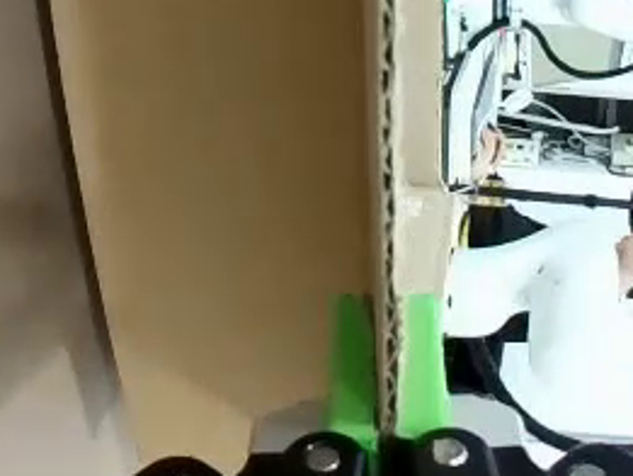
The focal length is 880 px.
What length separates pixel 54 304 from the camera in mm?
299

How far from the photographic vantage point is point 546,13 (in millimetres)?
2057

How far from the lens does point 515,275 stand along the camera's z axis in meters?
1.054

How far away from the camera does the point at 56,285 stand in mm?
301

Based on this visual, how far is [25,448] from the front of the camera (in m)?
0.288

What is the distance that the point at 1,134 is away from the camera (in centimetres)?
25.8

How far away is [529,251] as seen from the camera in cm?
107.3

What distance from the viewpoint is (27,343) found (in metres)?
0.285
